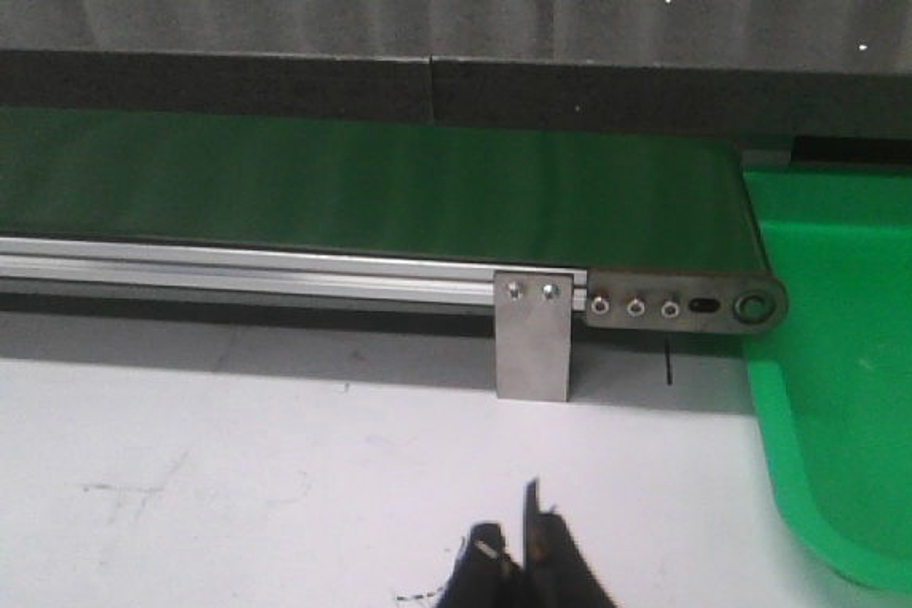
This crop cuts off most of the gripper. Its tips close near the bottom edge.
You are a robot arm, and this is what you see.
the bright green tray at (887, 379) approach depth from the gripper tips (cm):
25.4
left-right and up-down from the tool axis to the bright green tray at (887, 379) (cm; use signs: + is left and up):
(-17.7, -6.8)
